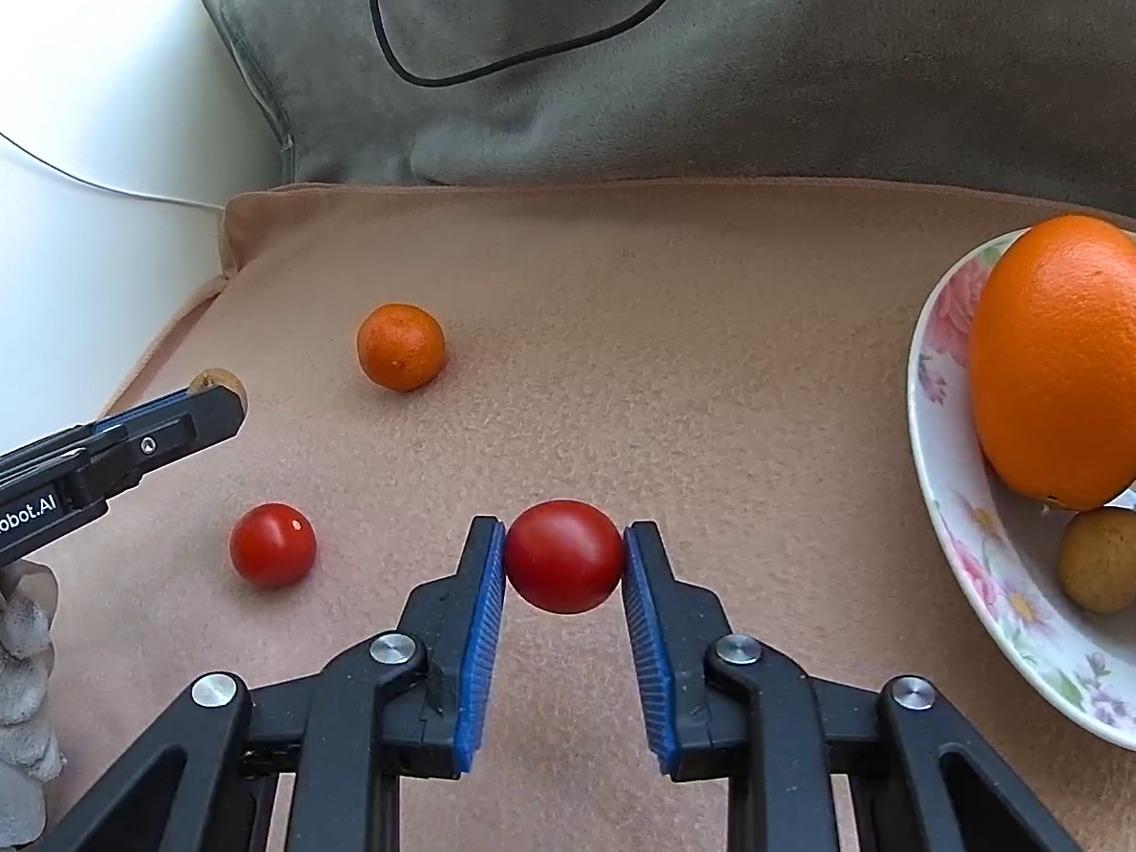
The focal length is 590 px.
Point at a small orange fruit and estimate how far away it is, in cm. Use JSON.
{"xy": [401, 343], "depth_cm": 22.5}
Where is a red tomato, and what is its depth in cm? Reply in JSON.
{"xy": [560, 545], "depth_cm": 11.1}
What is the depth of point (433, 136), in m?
0.32
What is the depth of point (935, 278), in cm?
18.4
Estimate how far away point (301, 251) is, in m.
0.37
